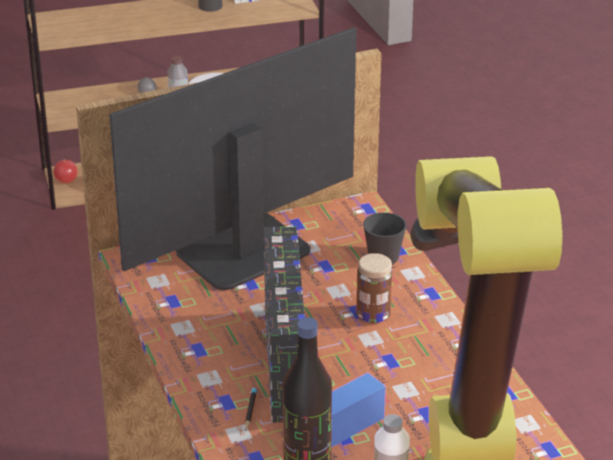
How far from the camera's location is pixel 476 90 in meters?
5.248

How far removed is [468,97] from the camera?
205.14 inches

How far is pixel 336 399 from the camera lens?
8.477ft

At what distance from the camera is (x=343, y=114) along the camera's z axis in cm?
303.1

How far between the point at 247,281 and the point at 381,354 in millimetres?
320

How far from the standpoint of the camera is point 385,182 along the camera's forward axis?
4.793 m

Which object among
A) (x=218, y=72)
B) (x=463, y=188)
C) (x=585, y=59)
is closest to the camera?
(x=463, y=188)

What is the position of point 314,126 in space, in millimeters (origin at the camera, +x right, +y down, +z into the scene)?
(15, -195, 2997)

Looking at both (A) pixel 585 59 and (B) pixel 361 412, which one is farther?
(A) pixel 585 59

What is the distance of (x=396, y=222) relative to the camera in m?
3.018

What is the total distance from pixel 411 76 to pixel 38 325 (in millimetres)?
1716

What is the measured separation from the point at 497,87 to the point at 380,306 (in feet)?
8.392

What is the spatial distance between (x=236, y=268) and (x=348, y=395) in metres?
0.480

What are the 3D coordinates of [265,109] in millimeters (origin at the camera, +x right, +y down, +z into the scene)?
(-75, -220, 2898)

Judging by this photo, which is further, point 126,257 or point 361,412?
point 126,257

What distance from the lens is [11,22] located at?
5.644 meters

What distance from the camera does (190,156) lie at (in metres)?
2.838
